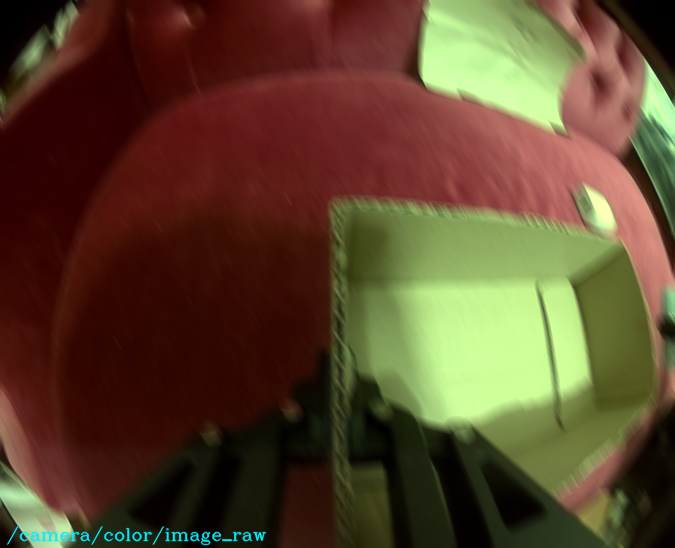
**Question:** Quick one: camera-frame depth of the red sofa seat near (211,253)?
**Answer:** Maybe 152 mm.

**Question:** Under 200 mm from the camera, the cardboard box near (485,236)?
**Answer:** yes

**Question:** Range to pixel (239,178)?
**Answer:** I'd say 175 mm.

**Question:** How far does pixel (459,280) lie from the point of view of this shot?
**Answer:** The camera is 141 mm from pixel (459,280).

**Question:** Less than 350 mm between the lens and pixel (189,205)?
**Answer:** yes

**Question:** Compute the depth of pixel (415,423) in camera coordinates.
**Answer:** Roughly 72 mm.

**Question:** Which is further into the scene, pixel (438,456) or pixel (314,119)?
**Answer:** I'd go with pixel (314,119).

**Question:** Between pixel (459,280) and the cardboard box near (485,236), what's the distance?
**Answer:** Straight line: 46 mm.

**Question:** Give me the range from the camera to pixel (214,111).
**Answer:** Roughly 219 mm from the viewpoint.

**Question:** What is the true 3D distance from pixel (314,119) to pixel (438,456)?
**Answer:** I get 261 mm.

